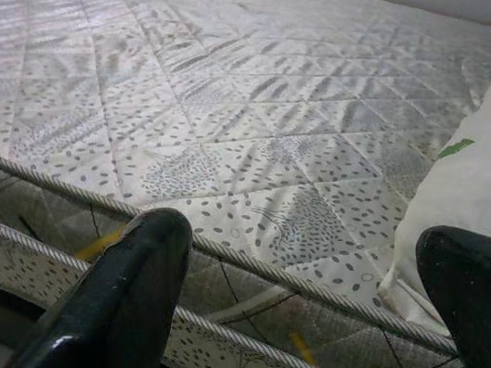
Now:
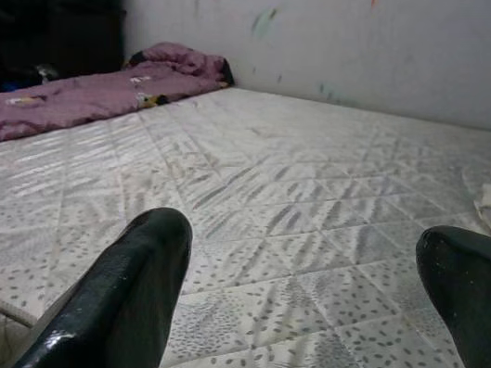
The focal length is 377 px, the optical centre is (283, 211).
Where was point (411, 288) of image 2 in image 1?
[395, 157]
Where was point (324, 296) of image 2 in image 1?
[305, 156]
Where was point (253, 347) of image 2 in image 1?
[230, 193]
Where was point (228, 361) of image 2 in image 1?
[204, 203]
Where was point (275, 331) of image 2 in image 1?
[253, 181]
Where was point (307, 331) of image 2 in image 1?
[286, 184]
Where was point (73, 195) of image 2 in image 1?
[37, 50]
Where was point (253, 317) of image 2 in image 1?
[232, 169]
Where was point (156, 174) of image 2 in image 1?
[131, 39]
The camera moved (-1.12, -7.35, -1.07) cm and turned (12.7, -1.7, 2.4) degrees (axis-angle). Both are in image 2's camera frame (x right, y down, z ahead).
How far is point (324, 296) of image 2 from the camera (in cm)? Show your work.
In image 1: (305, 156)
Lens distortion: small
With the camera's turn undone = (305, 156) rotated by (-12.7, 1.7, -2.4) degrees = (316, 239)
Disparity in y = 239 - 296 = -57 px
Pixels from centre = 239 - 211 = 28 px
Depth = (focal length * move down - pixels from centre * move ahead) / disparity = (377 * (-7.35) - 28 * (-1.07)) / (-57) = (-2770.95 - (-29.96)) / (-57) = -2740.99 / (-57) = 48.1 cm
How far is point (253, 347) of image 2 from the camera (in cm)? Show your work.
In image 1: (230, 193)
Lens distortion: small
With the camera's turn undone = (230, 193) rotated by (-12.7, 1.7, -2.4) degrees = (242, 279)
Disparity in y = 279 - 347 = -68 px
Pixels from centre = 279 - 211 = 68 px
Depth = (focal length * move down - pixels from centre * move ahead) / disparity = (377 * (-7.35) - 68 * (-1.07)) / (-68) = (-2770.95 - (-72.76)) / (-68) = -2698.19 / (-68) = 39.7 cm
